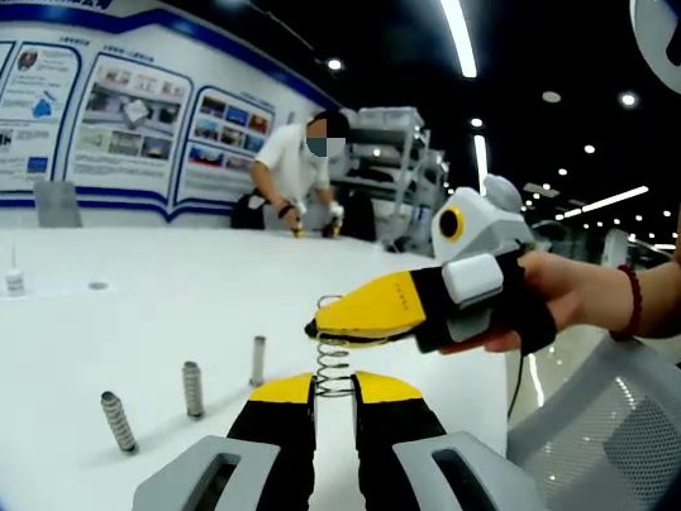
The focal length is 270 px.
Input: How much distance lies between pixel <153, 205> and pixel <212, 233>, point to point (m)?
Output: approx. 1.263 m
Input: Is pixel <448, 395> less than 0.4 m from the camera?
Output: yes
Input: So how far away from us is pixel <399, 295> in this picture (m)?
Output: approx. 0.121 m
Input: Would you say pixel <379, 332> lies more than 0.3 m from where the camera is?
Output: no
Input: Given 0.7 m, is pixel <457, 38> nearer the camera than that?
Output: no
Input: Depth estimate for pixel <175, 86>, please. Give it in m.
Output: approx. 1.563 m
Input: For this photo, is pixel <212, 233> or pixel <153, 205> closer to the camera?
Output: pixel <212, 233>
